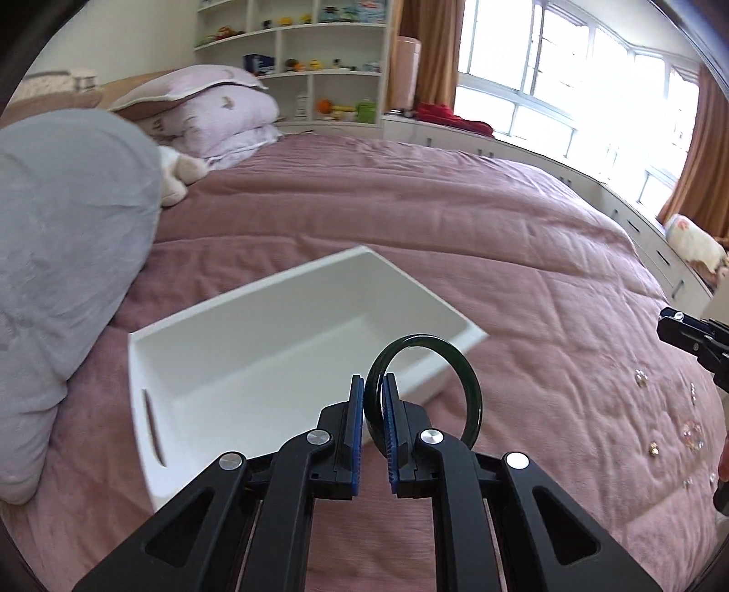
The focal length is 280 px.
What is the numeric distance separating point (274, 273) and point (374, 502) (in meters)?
0.34

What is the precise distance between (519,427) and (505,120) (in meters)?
2.58

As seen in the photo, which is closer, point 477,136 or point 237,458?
point 237,458

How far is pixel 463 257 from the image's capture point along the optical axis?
45.5 cm

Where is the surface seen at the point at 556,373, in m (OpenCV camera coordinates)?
(0.245, 0.078, 0.298)

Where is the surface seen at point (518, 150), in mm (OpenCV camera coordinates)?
(1022, -1102, 1455)

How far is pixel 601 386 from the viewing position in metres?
0.28

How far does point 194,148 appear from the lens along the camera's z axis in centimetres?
62.6

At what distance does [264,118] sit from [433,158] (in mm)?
718

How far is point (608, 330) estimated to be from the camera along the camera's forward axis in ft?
1.18

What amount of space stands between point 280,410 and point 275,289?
4.96 inches

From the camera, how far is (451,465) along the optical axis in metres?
0.06

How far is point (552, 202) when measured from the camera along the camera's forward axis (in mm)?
630

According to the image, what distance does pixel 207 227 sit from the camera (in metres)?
0.49

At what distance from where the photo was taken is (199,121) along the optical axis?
569 millimetres

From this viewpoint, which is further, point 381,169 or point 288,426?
point 381,169

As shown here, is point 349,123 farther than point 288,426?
Yes

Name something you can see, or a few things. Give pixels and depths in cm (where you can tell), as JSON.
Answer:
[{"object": "dark green bangle", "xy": [469, 383]}, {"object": "white tray", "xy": [228, 364], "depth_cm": 28.3}, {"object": "mauve bedspread", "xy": [456, 228], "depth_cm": 50.6}, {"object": "grey pillow", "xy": [69, 255]}]
